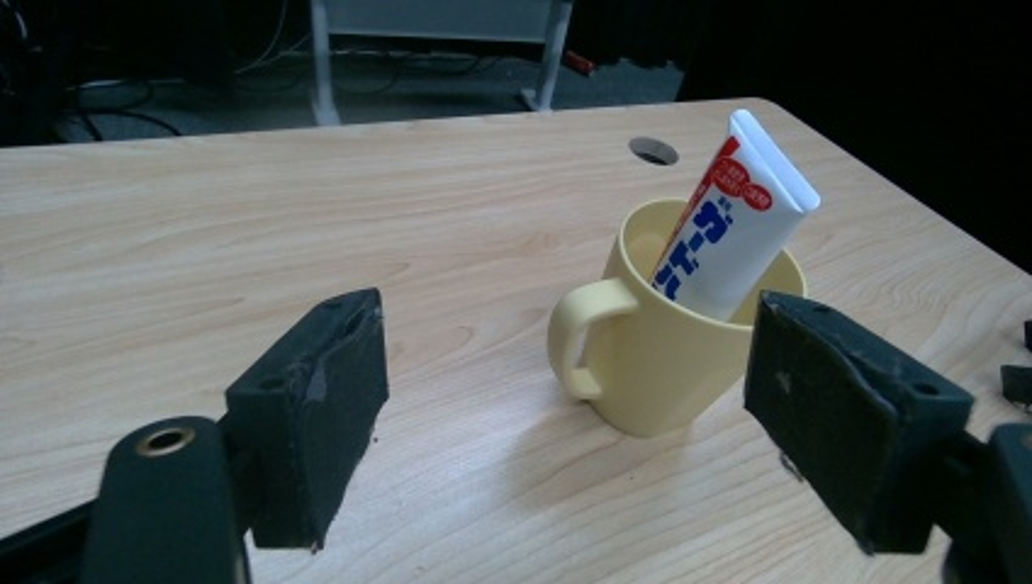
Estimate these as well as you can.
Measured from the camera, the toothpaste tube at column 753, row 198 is 0.19 m away.
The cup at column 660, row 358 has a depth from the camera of 0.23 m.
